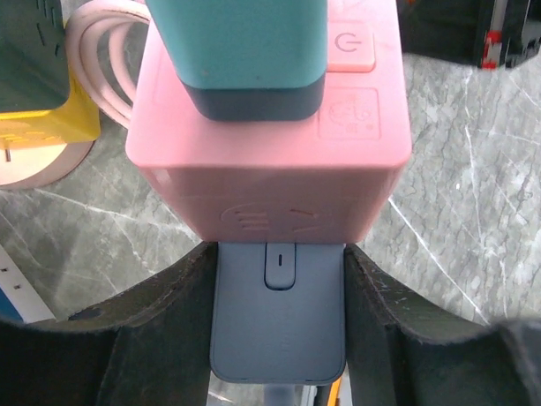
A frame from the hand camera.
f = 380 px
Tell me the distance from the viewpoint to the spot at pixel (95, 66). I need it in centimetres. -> Close to 21.1 cm.
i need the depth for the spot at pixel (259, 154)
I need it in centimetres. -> Its depth is about 7.9 cm.
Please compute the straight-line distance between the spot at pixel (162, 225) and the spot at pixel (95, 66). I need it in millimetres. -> 106 mm or so.
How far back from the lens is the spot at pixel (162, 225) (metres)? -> About 0.265 m.
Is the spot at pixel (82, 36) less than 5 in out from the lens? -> No.
